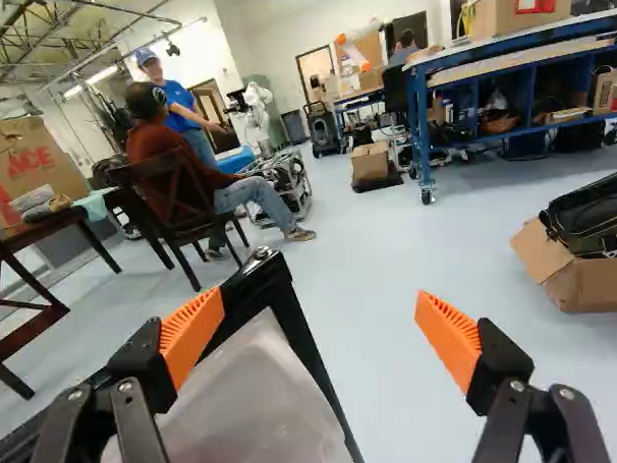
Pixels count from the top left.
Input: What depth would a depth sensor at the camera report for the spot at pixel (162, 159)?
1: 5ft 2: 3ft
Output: 1
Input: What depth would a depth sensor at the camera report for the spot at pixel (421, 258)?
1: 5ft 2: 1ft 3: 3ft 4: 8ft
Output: 1
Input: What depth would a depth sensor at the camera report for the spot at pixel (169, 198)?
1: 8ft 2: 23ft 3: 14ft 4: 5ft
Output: 4
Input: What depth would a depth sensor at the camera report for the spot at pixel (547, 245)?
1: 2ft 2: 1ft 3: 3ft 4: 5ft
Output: 3
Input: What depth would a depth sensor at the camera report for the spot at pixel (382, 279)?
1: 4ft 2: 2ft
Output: 1
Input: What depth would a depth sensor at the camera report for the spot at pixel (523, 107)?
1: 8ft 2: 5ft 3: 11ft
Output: 2
